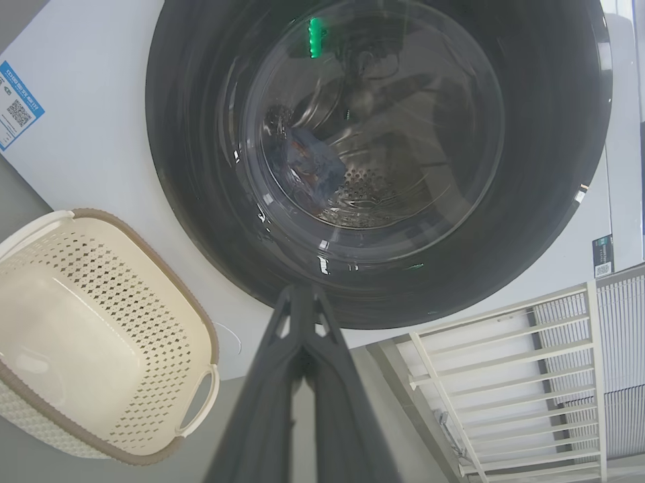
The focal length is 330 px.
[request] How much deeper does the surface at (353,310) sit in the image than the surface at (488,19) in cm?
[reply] about 15.2cm
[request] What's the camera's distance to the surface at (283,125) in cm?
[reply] about 40.6cm
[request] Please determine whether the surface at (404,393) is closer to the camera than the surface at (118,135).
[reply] no
